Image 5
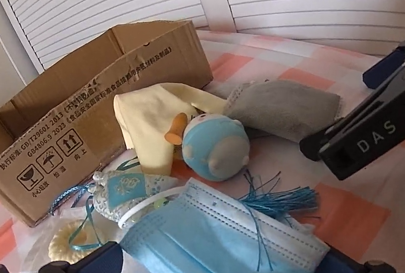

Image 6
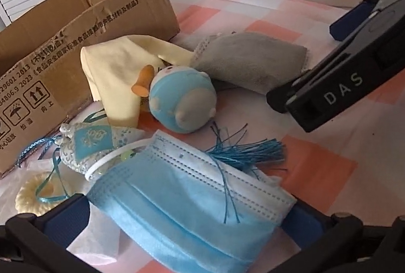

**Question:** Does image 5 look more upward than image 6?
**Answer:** yes

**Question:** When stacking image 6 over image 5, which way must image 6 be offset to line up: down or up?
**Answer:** down

